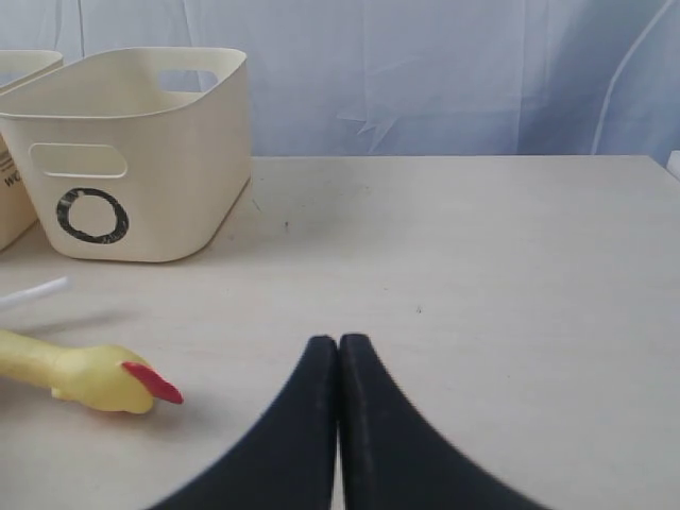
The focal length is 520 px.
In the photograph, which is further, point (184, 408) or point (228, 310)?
point (228, 310)

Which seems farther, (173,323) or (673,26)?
(673,26)

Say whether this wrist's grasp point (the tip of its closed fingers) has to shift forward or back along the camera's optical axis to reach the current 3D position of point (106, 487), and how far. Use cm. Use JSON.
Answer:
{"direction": "forward", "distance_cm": 17.0}

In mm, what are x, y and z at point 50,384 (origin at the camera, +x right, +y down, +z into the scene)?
(-175, 92, 322)

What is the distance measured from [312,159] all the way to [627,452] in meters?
0.473

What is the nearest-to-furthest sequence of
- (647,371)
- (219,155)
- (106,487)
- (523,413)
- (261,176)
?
(106,487) → (523,413) → (647,371) → (219,155) → (261,176)

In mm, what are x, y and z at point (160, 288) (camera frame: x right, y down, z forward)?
(-150, 47, 444)

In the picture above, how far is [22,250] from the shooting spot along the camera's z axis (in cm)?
49.7

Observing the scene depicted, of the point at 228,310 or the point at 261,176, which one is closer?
the point at 228,310

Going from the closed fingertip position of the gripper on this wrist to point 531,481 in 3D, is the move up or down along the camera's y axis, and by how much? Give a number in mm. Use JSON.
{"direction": "down", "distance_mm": 105}

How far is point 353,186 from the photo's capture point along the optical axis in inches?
23.91

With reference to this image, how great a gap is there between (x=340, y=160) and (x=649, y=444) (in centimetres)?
46.0

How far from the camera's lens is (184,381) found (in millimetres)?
355

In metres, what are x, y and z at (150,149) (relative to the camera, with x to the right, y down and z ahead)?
(-0.145, -0.065, 0.406)

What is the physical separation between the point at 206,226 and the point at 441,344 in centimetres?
24.2

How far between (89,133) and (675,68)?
742mm

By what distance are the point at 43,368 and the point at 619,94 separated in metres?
0.770

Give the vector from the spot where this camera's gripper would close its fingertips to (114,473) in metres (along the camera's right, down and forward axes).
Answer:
(-0.126, 0.103, 0.177)

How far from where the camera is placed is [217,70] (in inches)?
23.61

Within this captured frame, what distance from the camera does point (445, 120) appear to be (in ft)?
2.585

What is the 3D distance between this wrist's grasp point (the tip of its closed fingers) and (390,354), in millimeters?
263

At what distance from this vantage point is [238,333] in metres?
0.396

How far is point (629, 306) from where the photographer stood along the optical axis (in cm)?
41.9

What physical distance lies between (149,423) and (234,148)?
0.305m

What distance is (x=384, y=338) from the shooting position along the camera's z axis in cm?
38.9

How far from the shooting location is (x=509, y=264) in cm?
47.1

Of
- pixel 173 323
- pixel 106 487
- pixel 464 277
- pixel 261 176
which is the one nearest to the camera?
pixel 106 487
